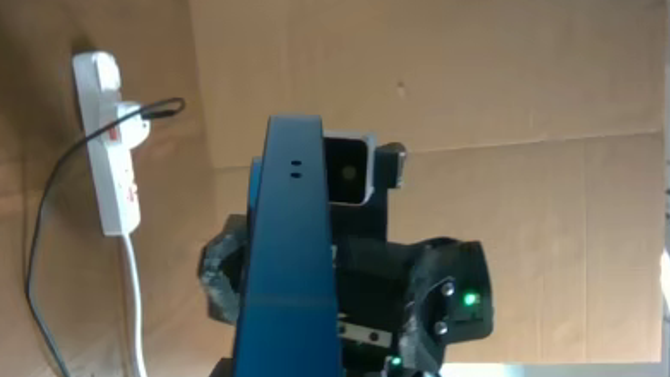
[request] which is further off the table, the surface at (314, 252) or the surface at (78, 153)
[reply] the surface at (314, 252)
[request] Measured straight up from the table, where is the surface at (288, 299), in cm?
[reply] roughly 30.6 cm
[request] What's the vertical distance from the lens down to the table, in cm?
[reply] roughly 32.2 cm
